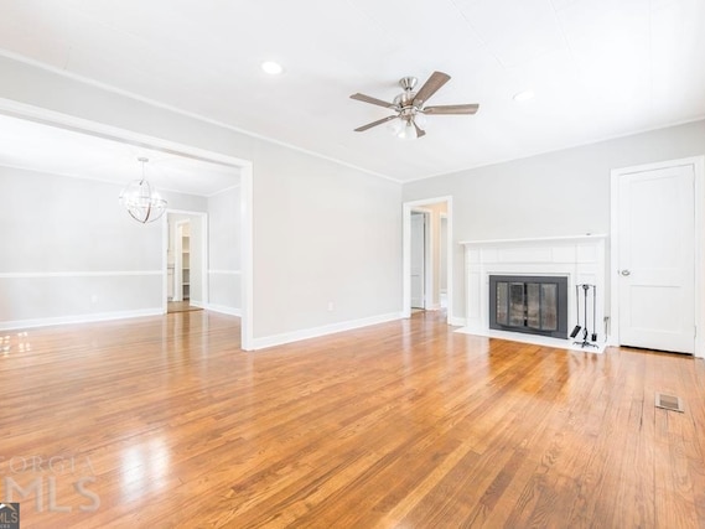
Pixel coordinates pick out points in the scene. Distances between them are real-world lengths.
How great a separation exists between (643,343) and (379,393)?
3624mm

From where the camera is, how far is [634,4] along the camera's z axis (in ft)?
7.10

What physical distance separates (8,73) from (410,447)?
391 cm

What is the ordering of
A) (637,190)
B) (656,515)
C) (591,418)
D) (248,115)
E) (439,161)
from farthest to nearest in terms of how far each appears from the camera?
(439,161), (637,190), (248,115), (591,418), (656,515)

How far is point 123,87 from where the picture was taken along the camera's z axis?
292cm

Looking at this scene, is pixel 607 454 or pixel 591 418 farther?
pixel 591 418

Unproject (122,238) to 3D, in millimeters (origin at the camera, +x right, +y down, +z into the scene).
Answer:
(-4650, -524, 6529)

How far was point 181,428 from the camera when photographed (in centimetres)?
213

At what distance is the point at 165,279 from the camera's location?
7153 millimetres

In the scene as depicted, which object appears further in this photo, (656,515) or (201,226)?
(201,226)

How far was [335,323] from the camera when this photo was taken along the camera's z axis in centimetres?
522

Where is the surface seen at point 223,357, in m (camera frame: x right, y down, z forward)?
(-1.48, 1.06, 3.77)

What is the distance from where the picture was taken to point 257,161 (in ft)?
13.7

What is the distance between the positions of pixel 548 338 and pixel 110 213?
7.85 metres

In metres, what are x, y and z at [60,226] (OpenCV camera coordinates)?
(-5.25, -0.69, 5.76)

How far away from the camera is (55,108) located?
2.64 m

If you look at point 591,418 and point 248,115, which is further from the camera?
point 248,115

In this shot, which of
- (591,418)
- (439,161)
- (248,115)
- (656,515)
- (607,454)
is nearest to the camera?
(656,515)

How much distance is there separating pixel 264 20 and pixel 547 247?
4460 mm

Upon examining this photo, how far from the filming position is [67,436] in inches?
78.6

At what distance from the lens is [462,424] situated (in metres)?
2.25

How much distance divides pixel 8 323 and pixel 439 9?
24.0 feet

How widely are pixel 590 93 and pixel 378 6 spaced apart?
2379 millimetres
